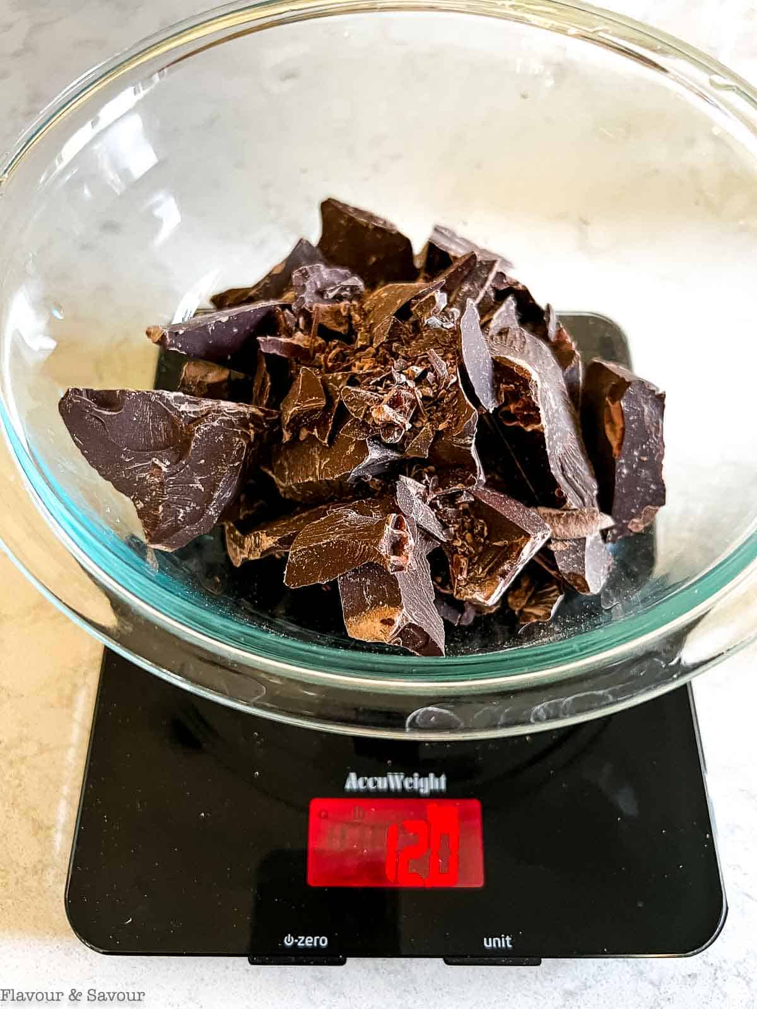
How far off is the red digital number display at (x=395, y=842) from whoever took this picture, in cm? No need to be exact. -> 29 cm
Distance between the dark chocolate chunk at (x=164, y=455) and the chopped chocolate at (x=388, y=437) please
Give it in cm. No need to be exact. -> 5 cm
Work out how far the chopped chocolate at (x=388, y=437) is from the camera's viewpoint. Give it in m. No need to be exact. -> 0.25 m
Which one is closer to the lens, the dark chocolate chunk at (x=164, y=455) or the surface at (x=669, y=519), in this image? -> The dark chocolate chunk at (x=164, y=455)
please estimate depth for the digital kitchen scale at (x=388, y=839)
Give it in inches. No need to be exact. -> 11 in
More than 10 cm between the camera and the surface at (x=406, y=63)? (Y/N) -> Y
